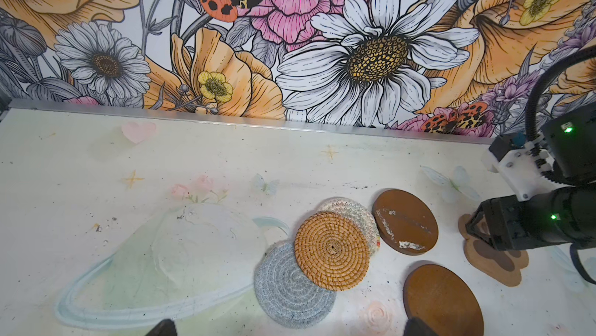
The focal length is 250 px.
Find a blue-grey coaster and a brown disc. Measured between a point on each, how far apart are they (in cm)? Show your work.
Blue-grey coaster: at (292, 299), depth: about 31.3 cm
Brown disc: at (439, 299), depth: about 34.4 cm
Gap across the image: about 20.5 cm
Depth gap = 34.4 - 31.3 = 3.1 cm
Straight-line distance = sqrt(gap across the image^2 + depth gap^2) = sqrt(20.5^2 + 3.1^2) = 20.7 cm
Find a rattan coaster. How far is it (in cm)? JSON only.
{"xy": [331, 247], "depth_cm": 35.3}
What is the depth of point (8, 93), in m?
0.424
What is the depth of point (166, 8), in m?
0.351
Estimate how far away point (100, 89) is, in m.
0.437
